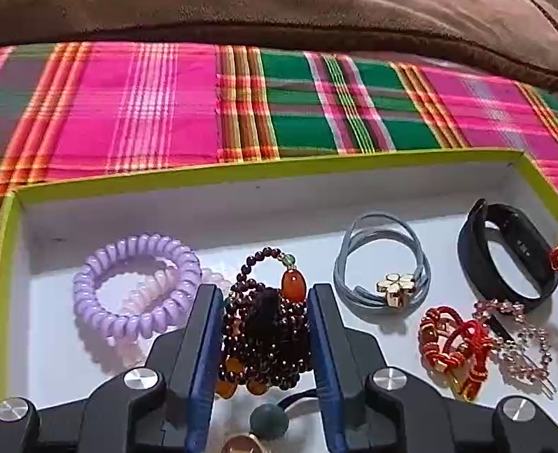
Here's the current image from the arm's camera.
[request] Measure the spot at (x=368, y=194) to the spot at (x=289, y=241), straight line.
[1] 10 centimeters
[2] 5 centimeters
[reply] 2
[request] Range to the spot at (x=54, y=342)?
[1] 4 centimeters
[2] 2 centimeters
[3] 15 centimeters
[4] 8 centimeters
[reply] 3
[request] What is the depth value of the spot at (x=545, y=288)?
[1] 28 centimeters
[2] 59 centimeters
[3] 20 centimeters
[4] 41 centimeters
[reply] 3
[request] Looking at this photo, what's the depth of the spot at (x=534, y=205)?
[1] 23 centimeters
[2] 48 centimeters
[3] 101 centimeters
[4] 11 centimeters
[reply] 1
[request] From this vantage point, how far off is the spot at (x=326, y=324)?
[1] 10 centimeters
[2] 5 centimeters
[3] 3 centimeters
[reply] 1
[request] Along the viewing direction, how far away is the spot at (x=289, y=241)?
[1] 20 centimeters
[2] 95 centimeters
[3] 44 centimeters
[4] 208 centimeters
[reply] 1
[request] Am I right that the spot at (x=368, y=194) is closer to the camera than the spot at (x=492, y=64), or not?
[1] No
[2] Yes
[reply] 2
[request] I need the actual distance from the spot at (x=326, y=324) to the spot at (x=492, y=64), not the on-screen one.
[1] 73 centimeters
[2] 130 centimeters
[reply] 1
